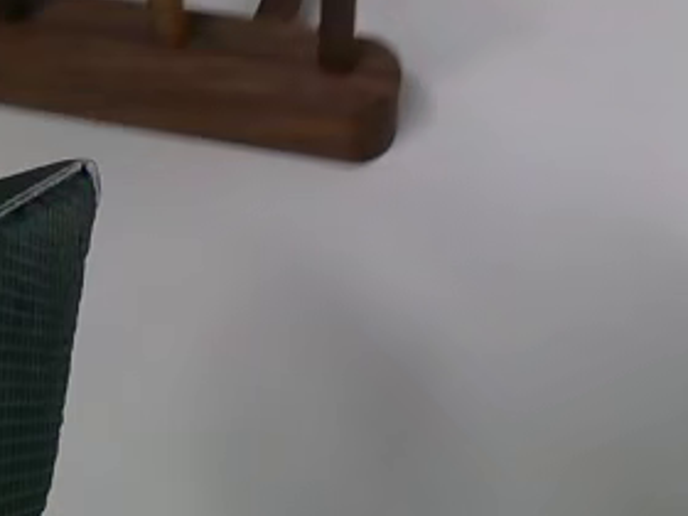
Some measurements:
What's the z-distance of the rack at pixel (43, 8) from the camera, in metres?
It's roughly 0.210 m from the lens.
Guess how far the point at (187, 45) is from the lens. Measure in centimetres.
Approximately 20.4 cm.
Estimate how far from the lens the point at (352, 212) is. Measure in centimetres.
It's about 20.2 cm away.
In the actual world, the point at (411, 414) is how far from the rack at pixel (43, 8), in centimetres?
Estimated: 12.0 cm.
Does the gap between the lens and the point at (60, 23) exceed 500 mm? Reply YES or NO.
NO
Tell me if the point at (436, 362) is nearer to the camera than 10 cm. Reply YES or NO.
NO
